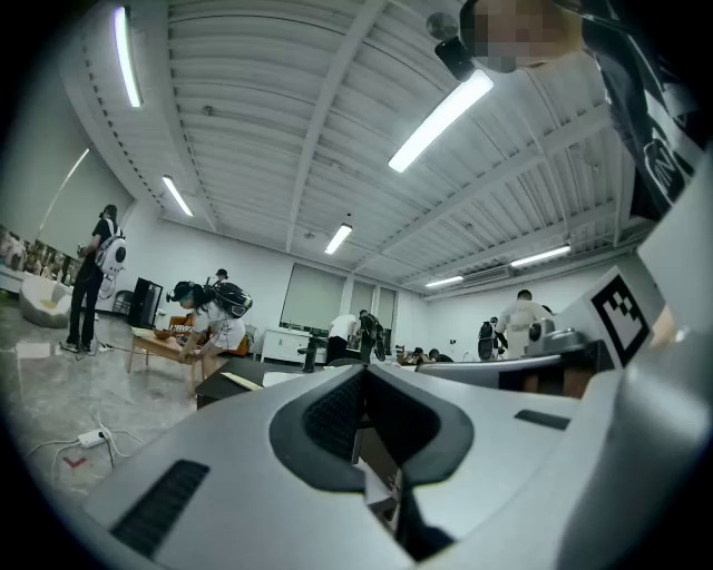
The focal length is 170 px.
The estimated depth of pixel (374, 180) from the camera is 198.3 centimetres.
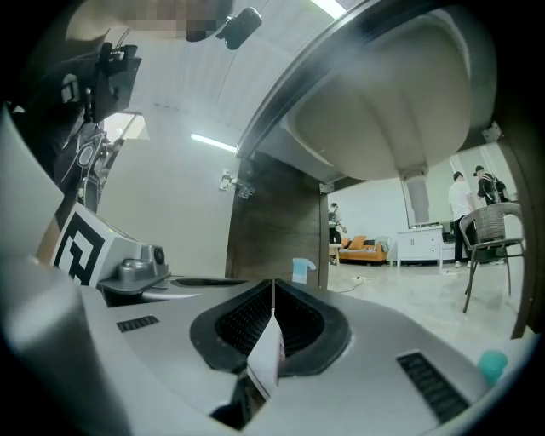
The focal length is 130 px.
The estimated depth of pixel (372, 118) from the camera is 15.3 centimetres.
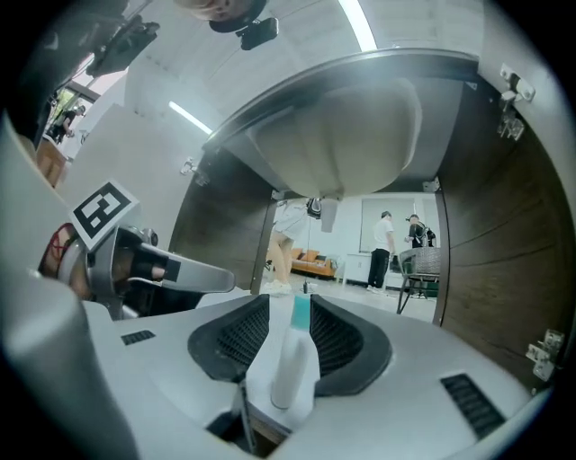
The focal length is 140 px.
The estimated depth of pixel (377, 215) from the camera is 345.4 centimetres.
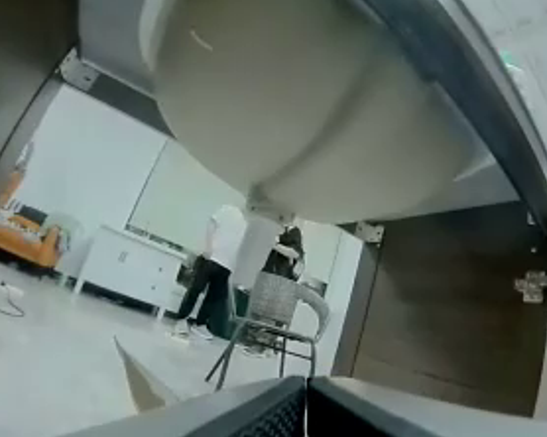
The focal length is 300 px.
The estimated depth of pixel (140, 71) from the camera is 45.9 centimetres.
